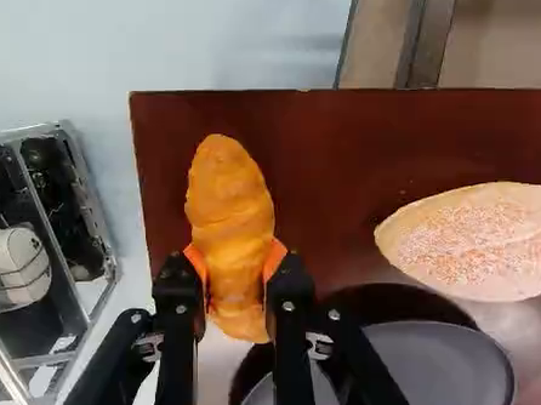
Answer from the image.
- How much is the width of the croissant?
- 1.7 inches.
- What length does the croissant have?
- 4.5 inches.
